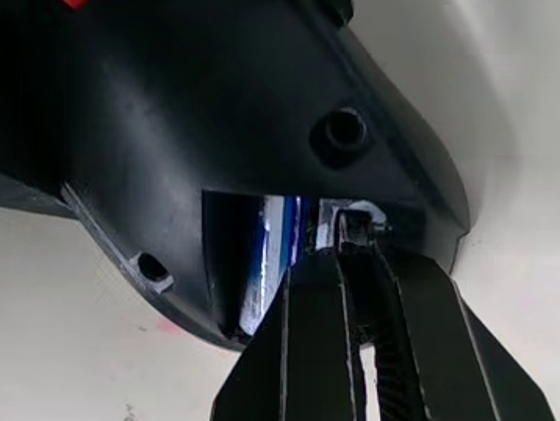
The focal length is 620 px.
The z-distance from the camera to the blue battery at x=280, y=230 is 4.3 inches.
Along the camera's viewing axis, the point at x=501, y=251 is 4.6 inches out.
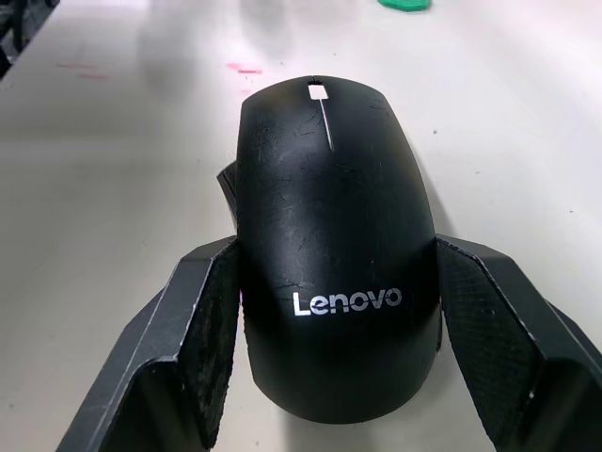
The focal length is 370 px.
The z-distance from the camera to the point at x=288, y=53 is 9.4 inches.
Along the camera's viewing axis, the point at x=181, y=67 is 8.9 inches out.
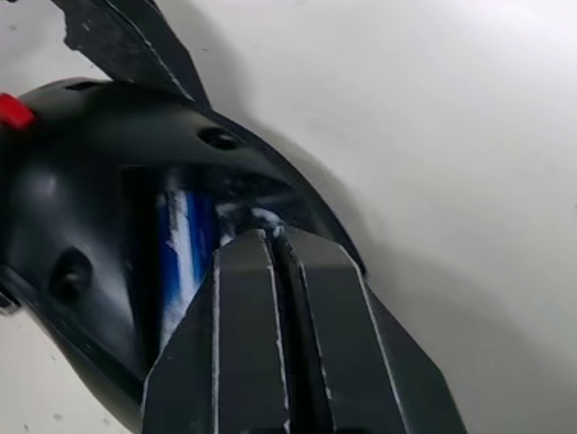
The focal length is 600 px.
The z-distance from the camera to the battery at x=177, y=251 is 4.5 inches.
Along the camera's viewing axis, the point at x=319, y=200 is 5.0 inches out.
